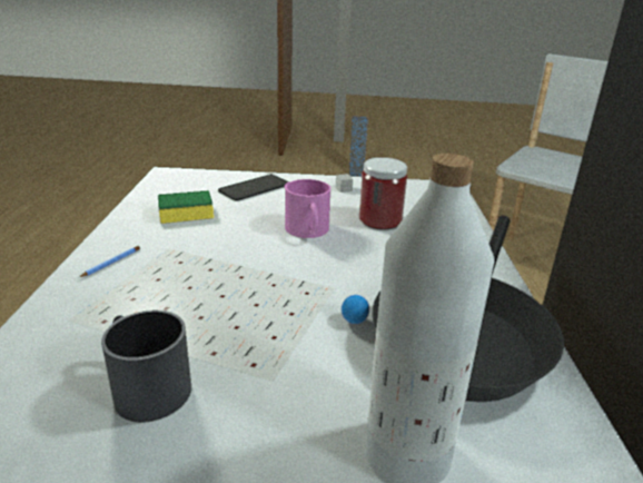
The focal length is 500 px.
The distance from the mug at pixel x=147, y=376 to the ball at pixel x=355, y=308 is 26.9 centimetres.
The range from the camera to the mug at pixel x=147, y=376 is 51.4 centimetres.
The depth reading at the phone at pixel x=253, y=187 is 108.3 centimetres.
